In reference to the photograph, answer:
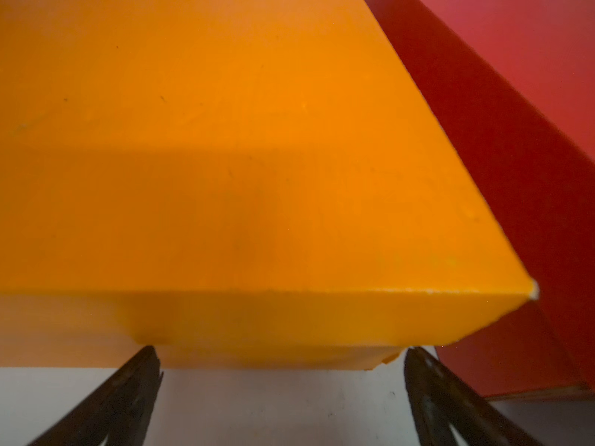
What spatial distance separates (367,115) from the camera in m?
0.097

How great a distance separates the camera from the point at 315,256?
6.5 centimetres

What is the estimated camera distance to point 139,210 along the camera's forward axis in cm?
6.7

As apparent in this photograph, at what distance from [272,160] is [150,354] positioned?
0.078 m

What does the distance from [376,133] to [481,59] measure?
76 millimetres

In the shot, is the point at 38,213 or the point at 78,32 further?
the point at 78,32

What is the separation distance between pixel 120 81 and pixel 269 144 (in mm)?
68

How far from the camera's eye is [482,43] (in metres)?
0.131

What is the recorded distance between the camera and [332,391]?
0.463 ft

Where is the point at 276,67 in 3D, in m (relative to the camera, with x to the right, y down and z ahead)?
(-0.009, -0.064, 0.108)

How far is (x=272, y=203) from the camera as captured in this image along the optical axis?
0.237 feet

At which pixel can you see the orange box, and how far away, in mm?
[190, 173], 75 mm

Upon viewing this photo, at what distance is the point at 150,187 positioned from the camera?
7.1 cm

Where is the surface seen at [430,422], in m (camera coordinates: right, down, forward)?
(0.043, 0.061, 0.085)

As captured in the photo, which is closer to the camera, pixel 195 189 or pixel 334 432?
pixel 195 189

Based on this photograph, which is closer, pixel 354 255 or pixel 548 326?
pixel 354 255

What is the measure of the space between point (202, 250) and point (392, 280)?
0.159 feet

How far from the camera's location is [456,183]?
0.274 ft
